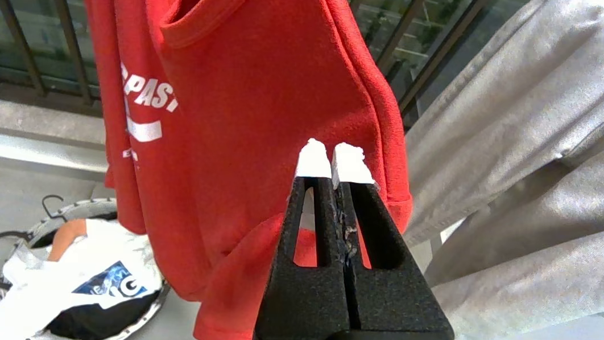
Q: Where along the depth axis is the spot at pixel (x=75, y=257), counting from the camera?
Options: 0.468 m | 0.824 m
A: 0.824 m
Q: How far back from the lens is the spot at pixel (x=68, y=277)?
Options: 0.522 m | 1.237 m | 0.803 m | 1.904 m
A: 0.803 m
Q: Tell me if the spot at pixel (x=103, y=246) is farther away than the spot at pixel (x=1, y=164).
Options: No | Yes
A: No
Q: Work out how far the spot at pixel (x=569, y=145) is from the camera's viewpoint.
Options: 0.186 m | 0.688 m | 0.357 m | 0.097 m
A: 0.357 m
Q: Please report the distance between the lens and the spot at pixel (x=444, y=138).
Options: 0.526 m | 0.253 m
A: 0.526 m
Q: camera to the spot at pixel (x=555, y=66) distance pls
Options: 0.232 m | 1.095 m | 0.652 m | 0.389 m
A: 0.389 m
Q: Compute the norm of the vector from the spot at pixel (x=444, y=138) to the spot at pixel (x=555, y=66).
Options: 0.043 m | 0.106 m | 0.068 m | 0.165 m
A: 0.165 m
